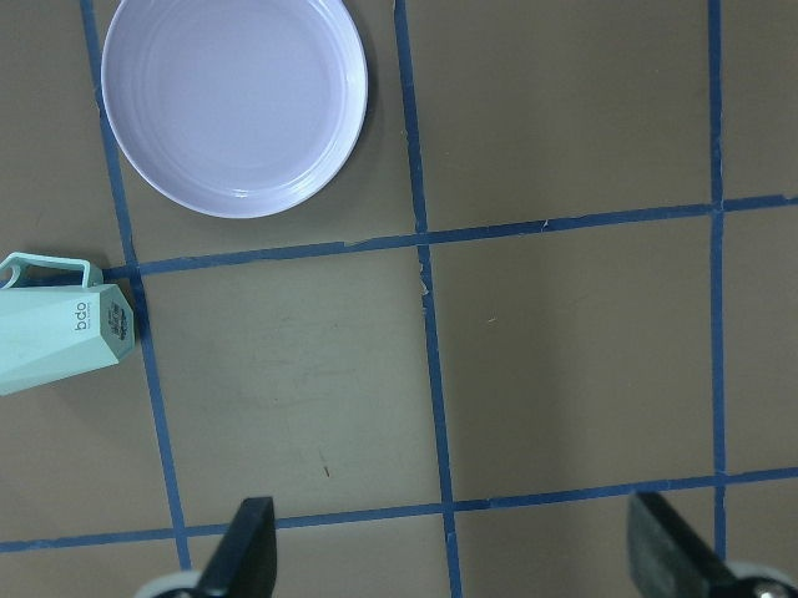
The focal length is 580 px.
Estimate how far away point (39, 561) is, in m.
0.529
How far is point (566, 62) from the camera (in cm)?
45.4
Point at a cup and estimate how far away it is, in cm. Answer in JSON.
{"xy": [62, 330], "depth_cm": 42.7}
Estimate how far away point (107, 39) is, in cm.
42.8
